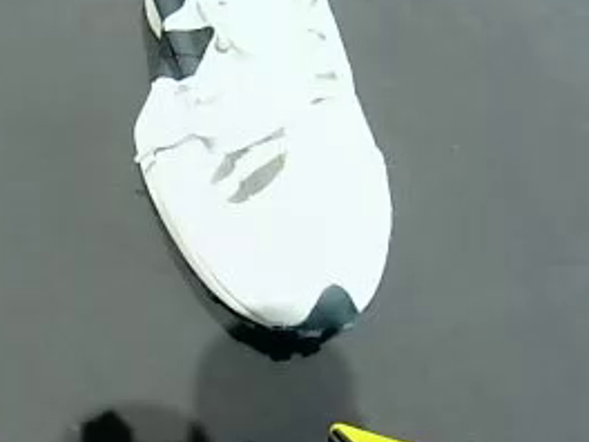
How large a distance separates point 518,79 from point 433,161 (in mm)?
137

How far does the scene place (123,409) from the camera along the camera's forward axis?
7.41 inches

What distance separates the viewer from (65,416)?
0.181m

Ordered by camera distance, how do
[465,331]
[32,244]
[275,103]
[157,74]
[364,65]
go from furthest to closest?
[364,65]
[157,74]
[465,331]
[32,244]
[275,103]

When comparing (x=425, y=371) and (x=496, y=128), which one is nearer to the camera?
(x=425, y=371)

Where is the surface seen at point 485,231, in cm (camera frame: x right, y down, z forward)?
(11.6, 0.4, 26.8)

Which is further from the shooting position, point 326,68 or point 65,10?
point 65,10

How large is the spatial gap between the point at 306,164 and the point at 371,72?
15.2 cm

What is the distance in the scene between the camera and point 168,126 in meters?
0.189

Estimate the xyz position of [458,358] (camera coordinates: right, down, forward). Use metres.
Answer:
(0.090, 0.068, 0.232)

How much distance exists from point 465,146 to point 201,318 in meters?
0.198

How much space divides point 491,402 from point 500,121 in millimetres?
186

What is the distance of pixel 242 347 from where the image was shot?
0.212 metres

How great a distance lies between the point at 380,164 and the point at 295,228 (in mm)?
48

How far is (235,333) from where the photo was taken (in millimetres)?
214

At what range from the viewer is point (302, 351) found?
217mm

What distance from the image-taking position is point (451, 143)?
29.0 cm

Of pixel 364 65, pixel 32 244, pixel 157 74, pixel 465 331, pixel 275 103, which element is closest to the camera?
pixel 275 103

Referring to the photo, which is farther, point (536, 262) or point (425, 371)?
point (536, 262)

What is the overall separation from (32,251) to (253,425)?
0.454 ft

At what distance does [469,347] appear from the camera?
0.774ft

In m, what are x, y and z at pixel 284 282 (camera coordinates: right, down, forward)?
(-0.003, 0.022, 0.169)

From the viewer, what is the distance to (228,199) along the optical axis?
17.5 cm
